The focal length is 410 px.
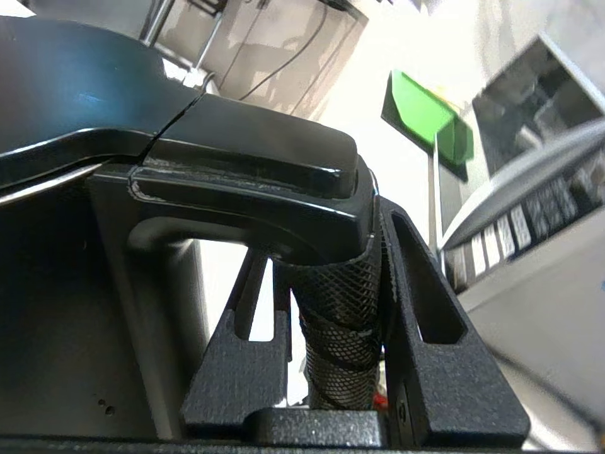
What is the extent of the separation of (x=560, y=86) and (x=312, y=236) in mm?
564

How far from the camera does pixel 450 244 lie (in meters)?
0.528

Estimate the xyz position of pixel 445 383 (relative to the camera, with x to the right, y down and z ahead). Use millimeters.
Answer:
(24, 27, 70)

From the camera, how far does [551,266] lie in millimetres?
387

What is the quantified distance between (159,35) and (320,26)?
484mm

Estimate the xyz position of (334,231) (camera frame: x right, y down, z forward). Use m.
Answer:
(0.006, 0.001, 0.080)

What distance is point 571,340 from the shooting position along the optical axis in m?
0.448

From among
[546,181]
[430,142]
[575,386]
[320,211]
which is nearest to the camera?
[320,211]

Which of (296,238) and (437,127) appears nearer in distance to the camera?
(296,238)

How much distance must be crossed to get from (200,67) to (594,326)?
1.182 meters

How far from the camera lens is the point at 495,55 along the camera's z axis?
1.286 m

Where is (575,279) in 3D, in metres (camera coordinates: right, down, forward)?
(0.259, 0.049, 0.390)

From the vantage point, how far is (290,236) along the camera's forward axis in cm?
8.2

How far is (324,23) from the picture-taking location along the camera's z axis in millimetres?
1268

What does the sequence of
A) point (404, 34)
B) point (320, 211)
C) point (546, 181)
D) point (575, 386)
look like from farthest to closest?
1. point (404, 34)
2. point (575, 386)
3. point (546, 181)
4. point (320, 211)

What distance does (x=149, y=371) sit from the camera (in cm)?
10.6

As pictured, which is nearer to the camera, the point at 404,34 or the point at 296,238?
the point at 296,238

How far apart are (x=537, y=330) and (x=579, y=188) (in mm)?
165

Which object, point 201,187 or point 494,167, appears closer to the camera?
point 201,187

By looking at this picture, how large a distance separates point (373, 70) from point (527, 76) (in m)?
0.377

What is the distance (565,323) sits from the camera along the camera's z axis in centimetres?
43.3

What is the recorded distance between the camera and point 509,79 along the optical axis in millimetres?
665

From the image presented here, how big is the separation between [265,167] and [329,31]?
134.0 centimetres
